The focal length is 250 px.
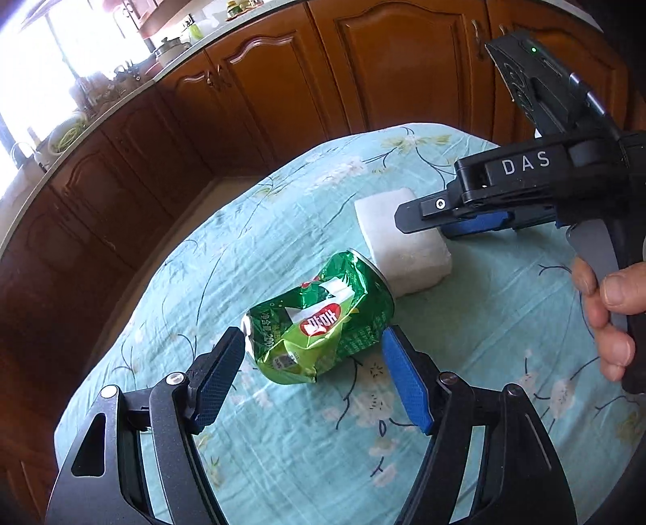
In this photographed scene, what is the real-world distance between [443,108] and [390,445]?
0.723 metres

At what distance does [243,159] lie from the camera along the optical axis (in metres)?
1.092

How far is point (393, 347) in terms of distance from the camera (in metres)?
0.099

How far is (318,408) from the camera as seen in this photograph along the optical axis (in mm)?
138

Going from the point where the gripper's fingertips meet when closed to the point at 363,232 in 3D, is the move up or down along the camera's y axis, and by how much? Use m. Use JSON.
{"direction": "up", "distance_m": 0.057}

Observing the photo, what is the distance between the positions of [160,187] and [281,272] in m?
1.194

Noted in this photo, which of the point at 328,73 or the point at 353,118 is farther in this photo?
the point at 353,118

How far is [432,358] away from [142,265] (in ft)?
4.388

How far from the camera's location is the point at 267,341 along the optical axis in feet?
0.441

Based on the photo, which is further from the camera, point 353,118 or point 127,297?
point 127,297

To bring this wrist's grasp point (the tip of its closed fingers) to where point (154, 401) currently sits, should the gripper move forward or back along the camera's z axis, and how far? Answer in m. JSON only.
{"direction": "back", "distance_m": 0.071}

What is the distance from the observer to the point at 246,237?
0.253m

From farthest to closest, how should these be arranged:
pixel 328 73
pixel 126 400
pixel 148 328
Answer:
pixel 328 73, pixel 148 328, pixel 126 400

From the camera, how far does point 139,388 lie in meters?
0.180

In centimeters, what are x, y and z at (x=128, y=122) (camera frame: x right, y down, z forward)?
(-85.7, -67.0, 79.0)

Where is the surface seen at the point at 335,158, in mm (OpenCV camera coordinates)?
(35, -155, 338)

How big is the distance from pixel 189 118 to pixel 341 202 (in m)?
1.171

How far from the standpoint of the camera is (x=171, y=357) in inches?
7.56

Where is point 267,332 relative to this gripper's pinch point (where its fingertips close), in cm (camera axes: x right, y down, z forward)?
(-2.5, 0.4, 0.9)

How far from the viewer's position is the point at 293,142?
2.878ft

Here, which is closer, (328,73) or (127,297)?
(328,73)

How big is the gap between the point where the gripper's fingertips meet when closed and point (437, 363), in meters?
0.082

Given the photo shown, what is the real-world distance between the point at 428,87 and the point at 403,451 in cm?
72.4

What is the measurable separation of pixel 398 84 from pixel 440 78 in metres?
0.121

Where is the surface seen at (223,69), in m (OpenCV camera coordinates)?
(-0.324, -0.722, 0.666)

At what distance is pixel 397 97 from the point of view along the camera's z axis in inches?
21.59

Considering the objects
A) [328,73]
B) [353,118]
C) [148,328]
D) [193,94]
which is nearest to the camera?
[148,328]
